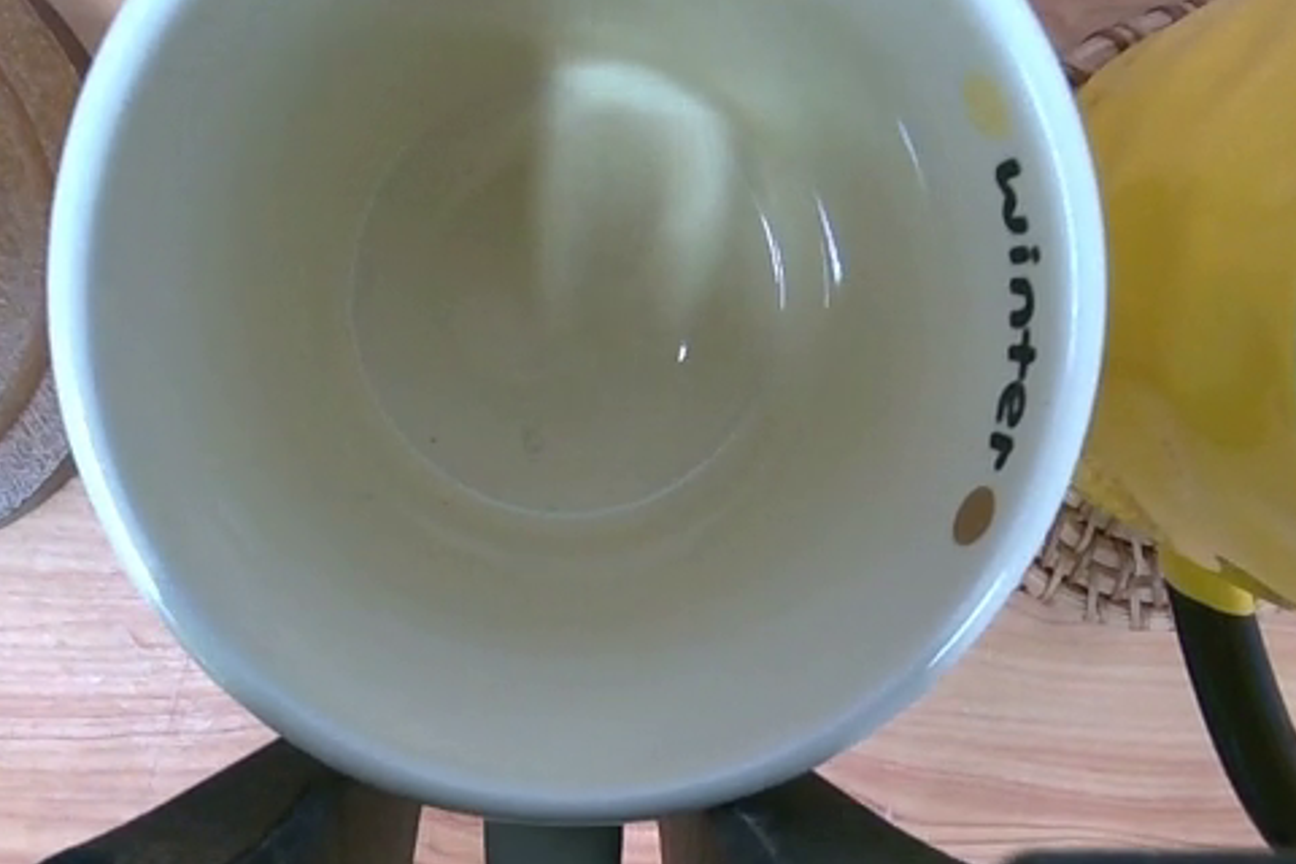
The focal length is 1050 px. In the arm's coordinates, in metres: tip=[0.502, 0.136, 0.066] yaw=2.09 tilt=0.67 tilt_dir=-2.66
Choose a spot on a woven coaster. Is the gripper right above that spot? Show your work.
Woven coaster: pixel (1097, 571)
Spot straight below the gripper: (538, 676)
Error right in the picture ≈ 0.100 m
Error up in the picture ≈ 0.006 m
Picture right, in the arm's axes = (cos(yaw), sin(yaw)) = (cos(2.09), sin(2.09)) = (-0.496, 0.868)
Picture up, in the arm's axes = (-sin(yaw), cos(yaw)) = (-0.868, -0.496)
Move = error right * picture right + error up * picture up = 0.100 * (-0.496, 0.868) + 0.006 * (-0.868, -0.496) = (-0.055, 0.084) m
Goal = tip + move = (0.502, 0.136) + (-0.055, 0.084) = (0.447, 0.220) m
Length of the move = sqrt((-0.055)^2 + 0.084^2) = 0.100 m
Lined up (within 0.02 m)? 0.100 >= 0.02, so no
